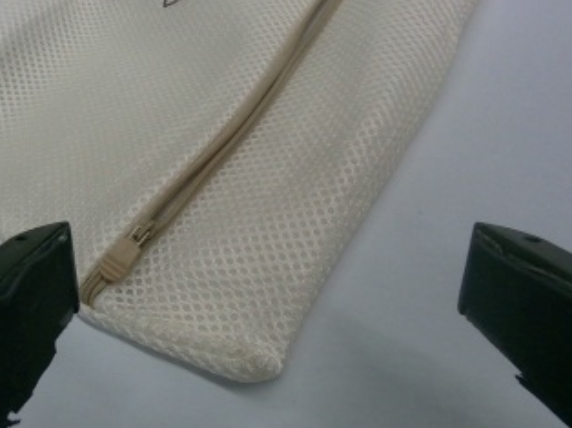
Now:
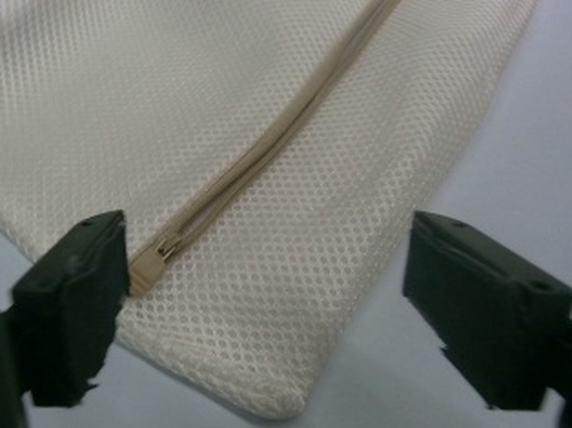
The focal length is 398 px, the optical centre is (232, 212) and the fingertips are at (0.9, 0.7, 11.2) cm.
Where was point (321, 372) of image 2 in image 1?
[298, 333]
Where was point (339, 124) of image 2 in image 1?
[305, 98]
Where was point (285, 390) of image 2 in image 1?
[256, 351]
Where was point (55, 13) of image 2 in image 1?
[34, 41]
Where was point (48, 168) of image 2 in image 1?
[33, 179]
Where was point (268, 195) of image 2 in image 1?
[239, 174]
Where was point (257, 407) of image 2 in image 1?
[232, 371]
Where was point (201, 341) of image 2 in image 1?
[179, 317]
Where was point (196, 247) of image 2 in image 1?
[171, 231]
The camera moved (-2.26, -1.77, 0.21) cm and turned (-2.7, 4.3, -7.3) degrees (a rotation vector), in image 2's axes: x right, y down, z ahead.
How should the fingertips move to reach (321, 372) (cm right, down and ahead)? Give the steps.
In image 1: (298, 333)
Lens distortion: small
With the camera's turn undone = (298, 333) rotated by (2.7, -4.3, 7.3) degrees = (253, 317)
Parallax in x = 253 − 321 = -68 px
Pixels from centre = 253 − 232 = 21 px
Depth = (focal length × move right − pixels from centre × move ahead) ÷ parallax = (398 × (-2.26) − 21 × 0.21) ÷ (-68) = (-899.48 − 4.41) ÷ (-68) = -903.89 ÷ (-68) = 13.3 cm
Right of the camera = (x − centre x) × depth ÷ focal length = (321 − 232) × 13.3 ÷ 398 = 3.0 cm
Down from the camera = (y − centre y) × depth ÷ focal length = (372 − 212) × 13.3 ÷ 398 = 5.3 cm
Offset = (right, down, depth) − fingertips = (3.0, 5.3, 13.3) − (0.9, 0.7, 11.2) = (2.1, 4.6, 2.1) cm
Between the fingers? no
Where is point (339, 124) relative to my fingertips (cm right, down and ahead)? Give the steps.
In image 1: (305, 98)
Lens distortion: small
With the camera's turn undone = (305, 98) rotated by (2.7, -4.3, 7.3) degrees = (290, 87)
Parallax in x = 290 − 339 = -49 px
Pixels from centre = 290 − 232 = 58 px
Depth = (focal length × move right − pixels from centre × move ahead) ÷ parallax = (398 × (-2.26) − 58 × 0.21) ÷ (-49) = (-899.48 − 12.18) ÷ (-49) = -911.66 ÷ (-49) = 18.6 cm
Right of the camera = (x − centre x) × depth ÷ focal length = (339 − 232) × 18.6 ÷ 398 = 5.0 cm
Down from the camera = (y − centre y) × depth ÷ focal length = (124 − 212) × 18.6 ÷ 398 = -4.1 cm
Offset = (right, down, depth) − fingertips = (5.0, -4.1, 18.6) − (0.9, 0.7, 11.2) = (4.1, -4.8, 7.4) cm
Between the fingers? no
